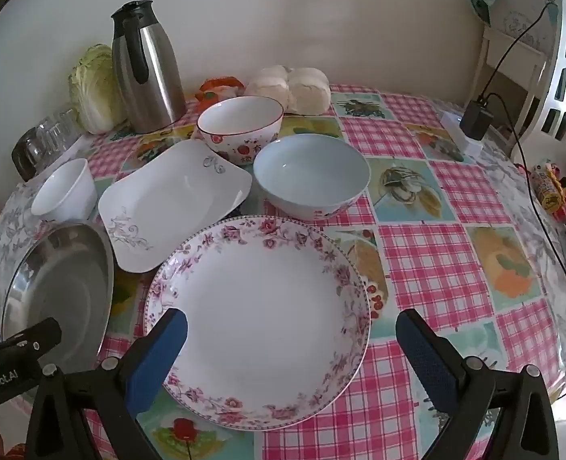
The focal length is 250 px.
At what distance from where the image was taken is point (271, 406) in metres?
0.145

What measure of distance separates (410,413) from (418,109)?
1.797 ft

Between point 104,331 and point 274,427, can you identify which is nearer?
point 274,427

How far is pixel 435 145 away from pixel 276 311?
377 millimetres

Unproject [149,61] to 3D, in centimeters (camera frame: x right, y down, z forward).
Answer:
(-23.3, -29.4, 30.9)

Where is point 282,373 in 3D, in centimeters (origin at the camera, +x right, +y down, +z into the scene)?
(-0.1, 10.9, 16.6)

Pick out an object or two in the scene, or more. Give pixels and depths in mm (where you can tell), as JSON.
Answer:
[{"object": "pale blue bowl", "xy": [310, 175], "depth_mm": 267}, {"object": "square white plate", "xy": [173, 199], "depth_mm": 279}, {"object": "red-patterned bowl", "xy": [240, 128]}, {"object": "round floral plate", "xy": [259, 318], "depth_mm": 195}]

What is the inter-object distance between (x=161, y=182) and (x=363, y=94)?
0.447 meters

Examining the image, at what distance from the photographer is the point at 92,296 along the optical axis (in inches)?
8.11

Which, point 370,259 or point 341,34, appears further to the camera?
point 341,34

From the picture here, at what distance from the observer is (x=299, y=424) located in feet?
0.467

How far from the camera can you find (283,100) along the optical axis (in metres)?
0.371

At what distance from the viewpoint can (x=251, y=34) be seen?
43.2 centimetres

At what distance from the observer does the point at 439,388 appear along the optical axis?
0.057 metres

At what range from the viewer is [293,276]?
0.216 metres

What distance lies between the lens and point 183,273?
210 mm

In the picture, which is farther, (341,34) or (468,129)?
(341,34)

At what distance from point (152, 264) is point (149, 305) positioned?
1.63 inches
